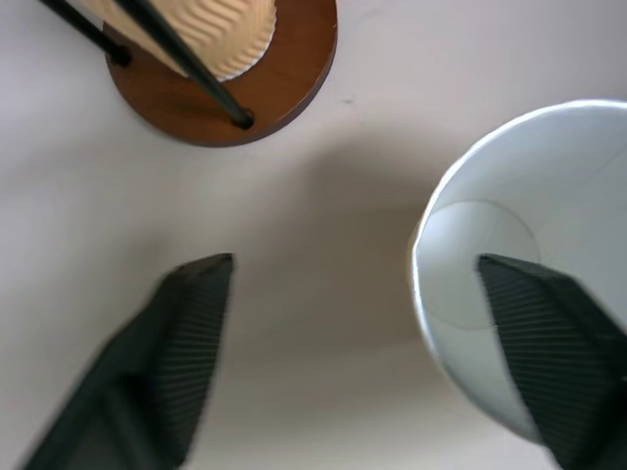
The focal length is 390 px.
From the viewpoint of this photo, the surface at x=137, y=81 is 17 cm away.
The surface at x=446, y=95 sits 17 cm from the camera.
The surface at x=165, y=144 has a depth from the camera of 18 cm.
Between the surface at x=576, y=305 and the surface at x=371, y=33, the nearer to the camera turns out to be the surface at x=576, y=305.
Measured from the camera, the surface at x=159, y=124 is 17 cm away.
